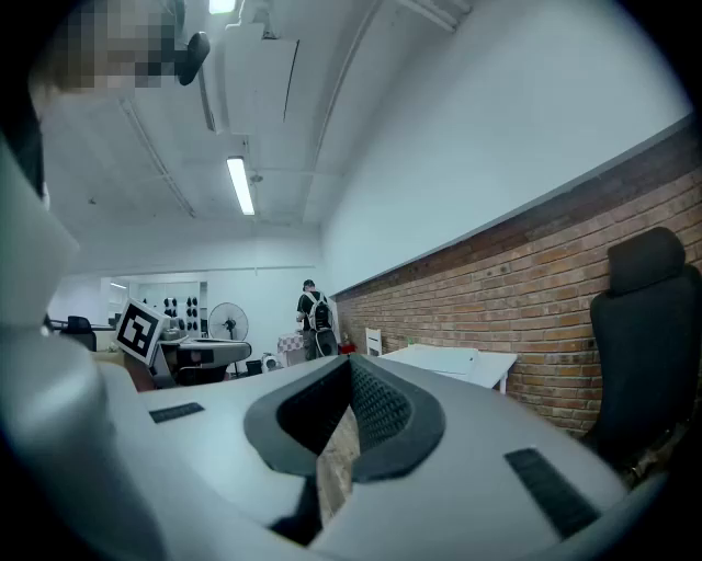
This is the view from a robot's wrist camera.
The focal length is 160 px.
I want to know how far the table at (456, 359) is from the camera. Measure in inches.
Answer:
approx. 29.5 in
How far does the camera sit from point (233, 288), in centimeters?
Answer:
approx. 288.7 cm
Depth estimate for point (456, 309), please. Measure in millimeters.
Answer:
approx. 963 mm
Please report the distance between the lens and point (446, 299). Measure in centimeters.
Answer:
approx. 103.5 cm
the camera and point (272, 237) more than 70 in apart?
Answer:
yes
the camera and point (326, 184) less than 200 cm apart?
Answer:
no
